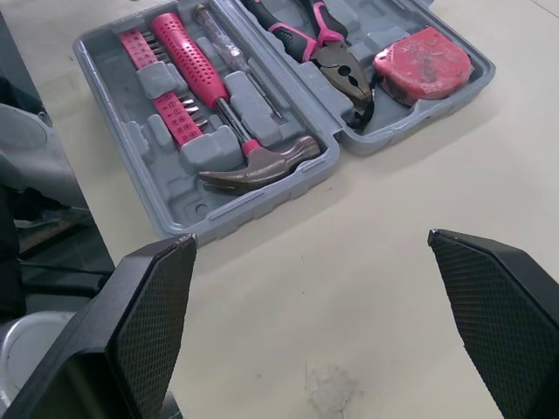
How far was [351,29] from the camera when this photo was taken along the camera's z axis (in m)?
0.263

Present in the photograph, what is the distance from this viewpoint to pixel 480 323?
0.256 feet

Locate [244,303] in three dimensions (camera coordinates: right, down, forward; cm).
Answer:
(-2.1, 5.0, 19.1)

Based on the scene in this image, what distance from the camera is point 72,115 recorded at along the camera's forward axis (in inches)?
9.96

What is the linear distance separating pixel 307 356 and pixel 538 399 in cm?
12.9

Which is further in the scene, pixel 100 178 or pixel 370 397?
pixel 100 178

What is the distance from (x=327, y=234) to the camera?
208mm

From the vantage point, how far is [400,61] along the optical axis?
0.238 m

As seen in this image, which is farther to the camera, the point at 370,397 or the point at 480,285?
the point at 370,397

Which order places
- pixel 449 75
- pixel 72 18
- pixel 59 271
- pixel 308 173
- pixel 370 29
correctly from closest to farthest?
pixel 308 173 < pixel 449 75 < pixel 370 29 < pixel 72 18 < pixel 59 271

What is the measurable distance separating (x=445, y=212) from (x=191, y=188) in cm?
15.7

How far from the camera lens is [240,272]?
0.198m

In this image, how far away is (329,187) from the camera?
0.731 ft

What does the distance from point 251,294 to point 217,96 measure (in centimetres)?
13.6

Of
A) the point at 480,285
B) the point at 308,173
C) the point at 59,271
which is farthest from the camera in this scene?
the point at 59,271

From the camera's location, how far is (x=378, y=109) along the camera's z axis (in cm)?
23.9

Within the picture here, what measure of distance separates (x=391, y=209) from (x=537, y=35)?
0.711 ft

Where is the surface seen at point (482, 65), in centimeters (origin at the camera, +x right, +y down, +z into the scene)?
(13.9, -10.2, 23.6)

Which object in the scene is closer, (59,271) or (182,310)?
(182,310)

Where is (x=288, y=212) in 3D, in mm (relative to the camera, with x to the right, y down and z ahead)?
(5, 0, 215)

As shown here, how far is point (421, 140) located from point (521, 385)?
0.197 meters

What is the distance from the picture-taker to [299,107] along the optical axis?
0.226 meters
